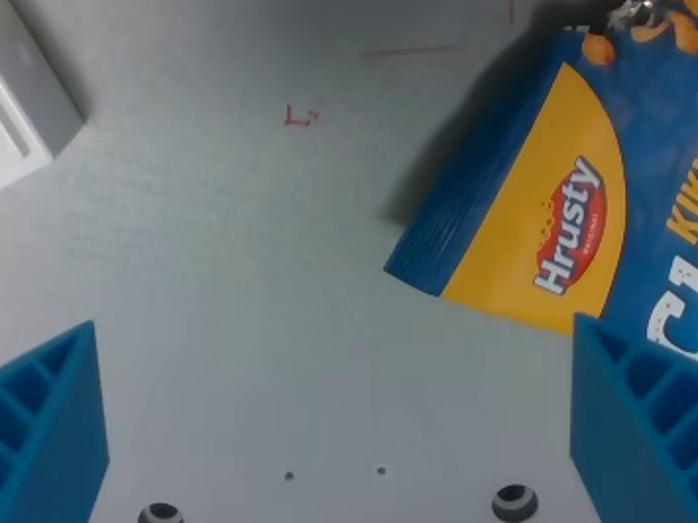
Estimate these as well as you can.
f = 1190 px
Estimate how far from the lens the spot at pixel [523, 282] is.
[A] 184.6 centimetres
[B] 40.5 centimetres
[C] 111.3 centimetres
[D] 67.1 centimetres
B
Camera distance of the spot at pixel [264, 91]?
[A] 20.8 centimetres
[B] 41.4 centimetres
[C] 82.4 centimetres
B
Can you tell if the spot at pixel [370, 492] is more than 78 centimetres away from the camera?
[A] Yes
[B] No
B
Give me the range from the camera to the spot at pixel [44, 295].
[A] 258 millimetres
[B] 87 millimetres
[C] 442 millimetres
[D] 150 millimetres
C
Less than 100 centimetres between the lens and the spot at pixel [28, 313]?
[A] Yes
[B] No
A
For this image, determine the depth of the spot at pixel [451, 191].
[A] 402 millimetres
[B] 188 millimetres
A
